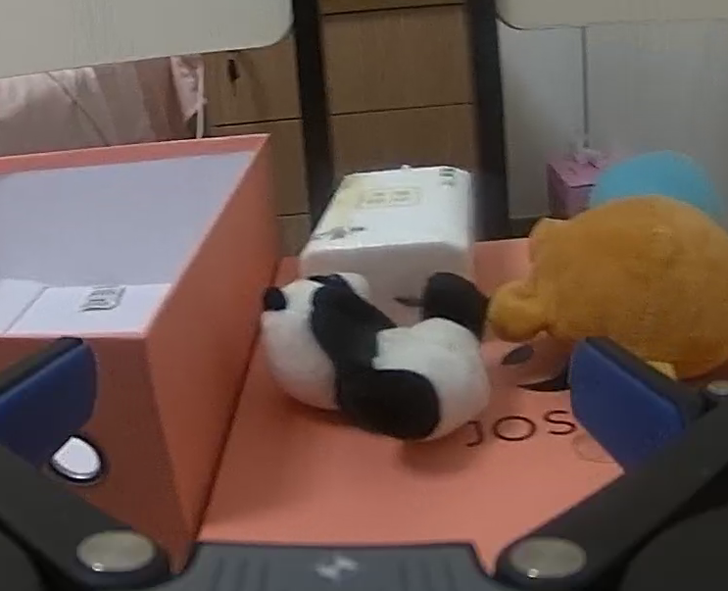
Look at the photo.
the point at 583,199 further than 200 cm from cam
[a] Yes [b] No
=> b
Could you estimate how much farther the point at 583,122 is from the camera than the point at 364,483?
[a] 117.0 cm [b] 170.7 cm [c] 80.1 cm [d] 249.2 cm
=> a
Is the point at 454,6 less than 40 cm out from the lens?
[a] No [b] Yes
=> a
